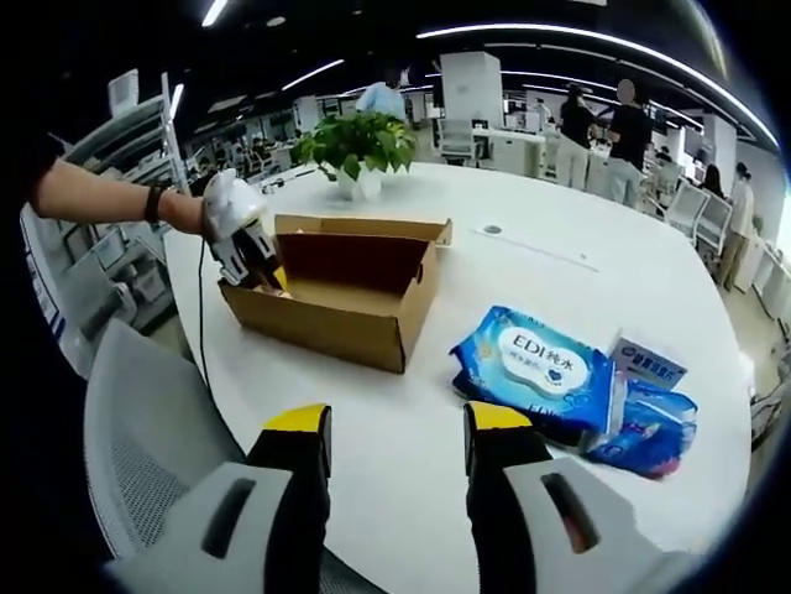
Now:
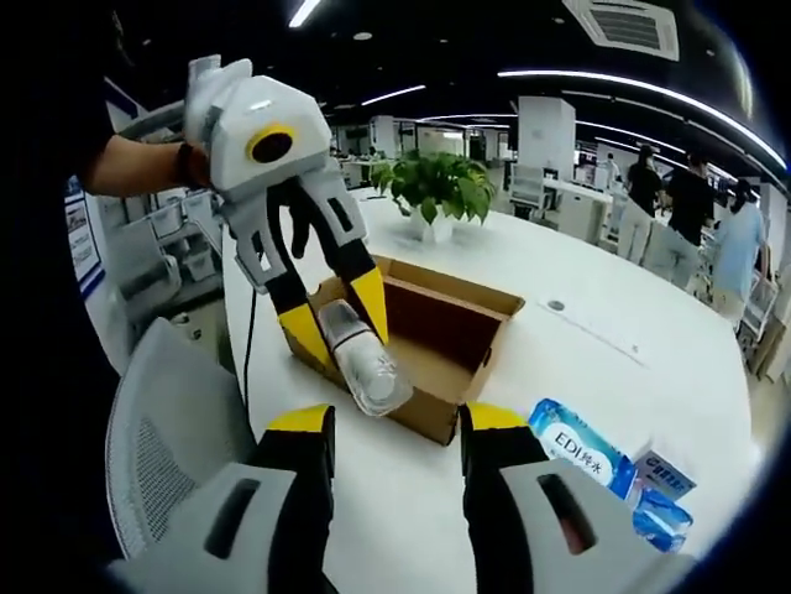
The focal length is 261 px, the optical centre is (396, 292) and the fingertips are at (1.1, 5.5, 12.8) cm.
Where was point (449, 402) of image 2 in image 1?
[383, 316]
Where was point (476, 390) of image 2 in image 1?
[419, 311]
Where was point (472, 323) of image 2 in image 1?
[402, 252]
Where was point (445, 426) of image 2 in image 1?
[391, 349]
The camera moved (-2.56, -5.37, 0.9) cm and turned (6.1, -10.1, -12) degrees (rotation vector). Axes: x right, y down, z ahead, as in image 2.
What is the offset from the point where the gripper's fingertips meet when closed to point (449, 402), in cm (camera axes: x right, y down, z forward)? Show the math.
Match in image 1: (383, 316)
Lens distortion: too large to triangulate
Depth by eye ≈ 22.0 cm
Right of the camera ≈ 4.8 cm
Down from the camera ≈ 10.0 cm
Offset = (right, down, depth) - fingertips = (4.8, 10.0, 22.0) - (1.1, 5.5, 12.8) = (3.7, 4.5, 9.2) cm
Would the fingertips close on that exact spot? no
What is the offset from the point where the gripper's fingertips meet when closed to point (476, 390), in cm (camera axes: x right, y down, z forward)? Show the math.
Match in image 1: (419, 311)
Lens distortion: too large to triangulate
Depth by eye ≈ 27.9 cm
Right of the camera ≈ 9.3 cm
Down from the camera ≈ 11.4 cm
Offset = (right, down, depth) - fingertips = (9.3, 11.4, 27.9) - (1.1, 5.5, 12.8) = (8.2, 5.9, 15.1) cm
Would the fingertips close on that exact spot? no
